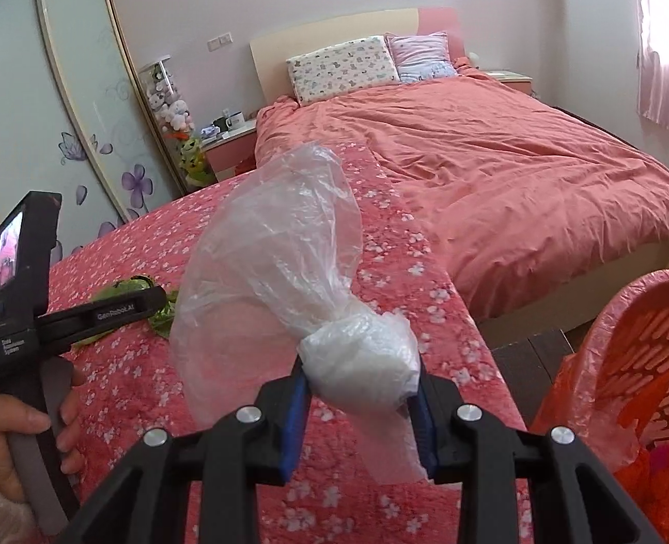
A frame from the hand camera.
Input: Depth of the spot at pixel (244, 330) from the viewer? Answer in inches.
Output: 4.9in or so.
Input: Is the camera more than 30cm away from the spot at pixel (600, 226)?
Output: Yes.
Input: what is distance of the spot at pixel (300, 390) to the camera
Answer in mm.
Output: Looks like 87mm.
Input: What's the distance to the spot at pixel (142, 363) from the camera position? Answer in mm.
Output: Its depth is about 205mm.
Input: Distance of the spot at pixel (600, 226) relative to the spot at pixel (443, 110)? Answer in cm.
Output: Just about 98.0cm.
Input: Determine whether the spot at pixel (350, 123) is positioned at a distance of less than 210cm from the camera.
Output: Yes.
